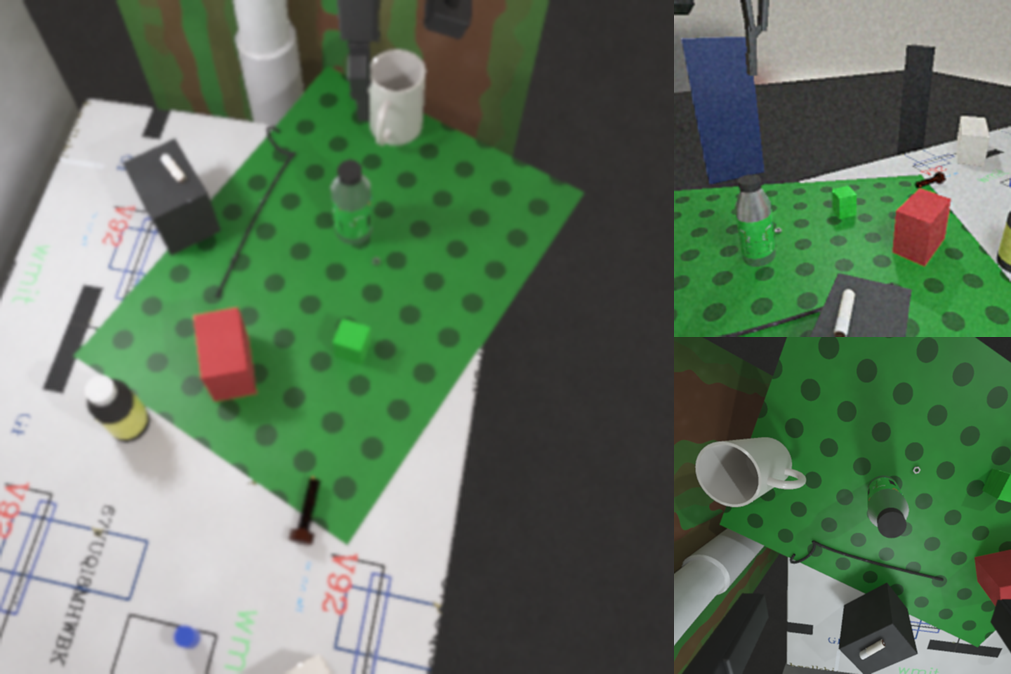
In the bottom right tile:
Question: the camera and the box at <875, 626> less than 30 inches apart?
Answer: yes

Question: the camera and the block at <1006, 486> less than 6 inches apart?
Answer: no

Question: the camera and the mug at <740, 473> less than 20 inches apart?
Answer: yes

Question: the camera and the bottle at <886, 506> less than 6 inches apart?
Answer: no

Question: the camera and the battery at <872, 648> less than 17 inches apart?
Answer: yes

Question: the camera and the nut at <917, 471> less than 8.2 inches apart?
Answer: no

